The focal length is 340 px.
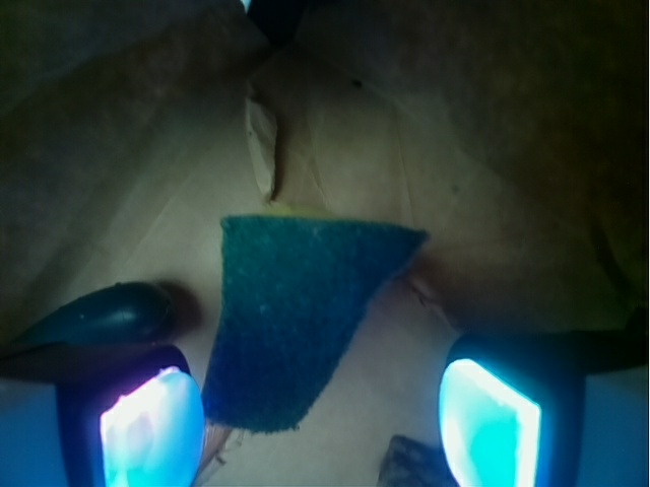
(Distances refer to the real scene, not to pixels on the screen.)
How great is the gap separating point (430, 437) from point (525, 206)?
0.080 metres

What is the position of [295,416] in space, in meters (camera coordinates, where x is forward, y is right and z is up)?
(0.075, -0.003, -0.038)

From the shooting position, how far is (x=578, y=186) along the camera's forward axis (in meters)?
0.100

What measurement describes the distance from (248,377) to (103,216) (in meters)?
0.074

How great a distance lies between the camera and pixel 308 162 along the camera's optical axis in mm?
106

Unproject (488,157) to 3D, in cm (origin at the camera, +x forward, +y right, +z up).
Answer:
(10.6, 5.8, 2.9)

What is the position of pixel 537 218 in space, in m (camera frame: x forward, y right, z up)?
(0.105, 0.074, 0.010)

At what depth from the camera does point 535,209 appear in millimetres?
105

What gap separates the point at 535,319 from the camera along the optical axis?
0.103 meters

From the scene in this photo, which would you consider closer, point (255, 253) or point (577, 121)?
point (255, 253)

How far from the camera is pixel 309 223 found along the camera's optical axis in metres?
0.069

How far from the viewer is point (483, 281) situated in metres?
0.105

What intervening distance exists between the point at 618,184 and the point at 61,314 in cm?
16.5

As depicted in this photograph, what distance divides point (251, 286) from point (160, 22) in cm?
6.4

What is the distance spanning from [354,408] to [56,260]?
106 mm

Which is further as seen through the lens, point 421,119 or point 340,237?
point 421,119

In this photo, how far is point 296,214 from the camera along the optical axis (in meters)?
0.105

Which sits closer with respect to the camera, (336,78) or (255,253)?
(255,253)

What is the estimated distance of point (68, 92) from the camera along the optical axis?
8.5cm

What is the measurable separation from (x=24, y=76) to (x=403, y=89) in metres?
0.101

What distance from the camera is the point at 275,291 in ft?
0.227
